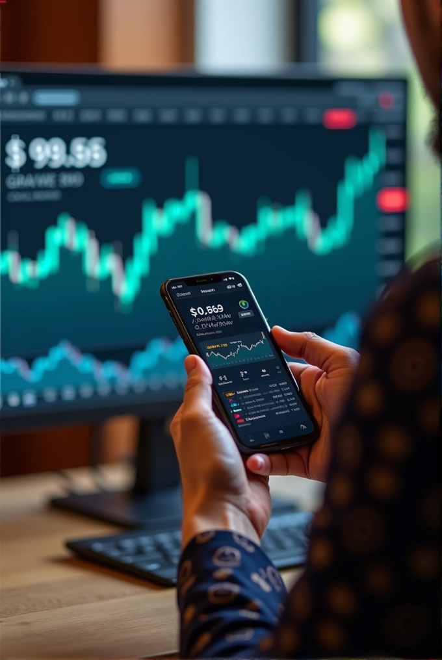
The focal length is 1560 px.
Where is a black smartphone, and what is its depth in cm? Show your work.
Location: (241, 361)
Edge pixels: (192, 277), (290, 447)
Span in pixels = √((290 − 192)² + (447 − 277)²) = 196 px
Physical span ≈ 15.8 cm
Depth = focal length × physical span / span in pixels = 1560 × 15.8 / 196 = 125.8 cm
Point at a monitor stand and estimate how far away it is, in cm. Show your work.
Location: (146, 487)
Edge pixels: (52, 505), (290, 503)
Span in pixels = √((290 − 52)² + (505 − 503)²) = 238 px
Physical span ≈ 24.0 cm
Depth = focal length × physical span / span in pixels = 1560 × 24.0 / 238 = 157.3 cm
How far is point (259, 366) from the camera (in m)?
1.261
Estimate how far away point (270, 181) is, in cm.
159.7
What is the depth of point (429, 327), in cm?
95.7
